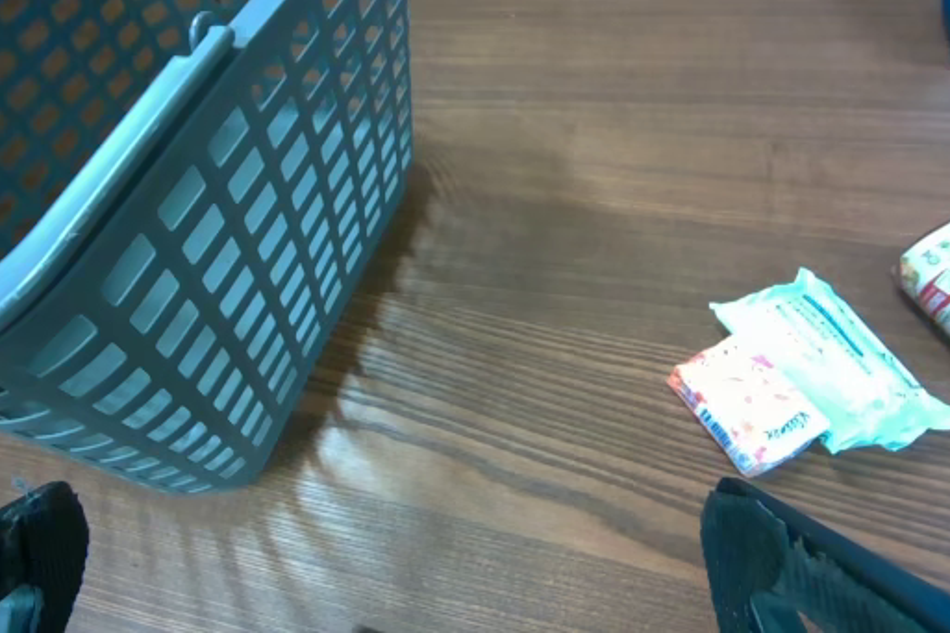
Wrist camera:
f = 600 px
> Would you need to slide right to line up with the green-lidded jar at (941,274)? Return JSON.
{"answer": true}
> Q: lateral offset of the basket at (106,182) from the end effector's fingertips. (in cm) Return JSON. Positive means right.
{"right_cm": -8.7}
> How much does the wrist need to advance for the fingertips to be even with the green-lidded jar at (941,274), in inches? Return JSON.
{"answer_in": 10.2}
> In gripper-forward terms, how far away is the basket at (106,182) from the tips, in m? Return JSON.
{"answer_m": 0.105}
